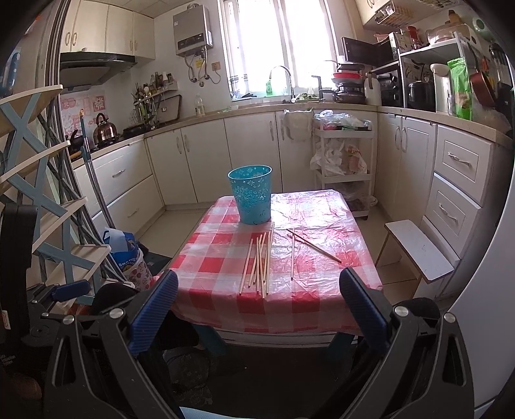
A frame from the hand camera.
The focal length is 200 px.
How much is the width of the teal basket in millimetres?
Approx. 114 millimetres
How long would a straight line from the teal basket at x=251, y=198 to the red-checked tablecloth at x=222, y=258 be in millimetres?
Approx. 190 millimetres
What's the depth to the red-checked tablecloth in millimetres?
Approx. 500 millimetres
Longest side of the teal basket — how long in millimetres?
Approx. 199 millimetres
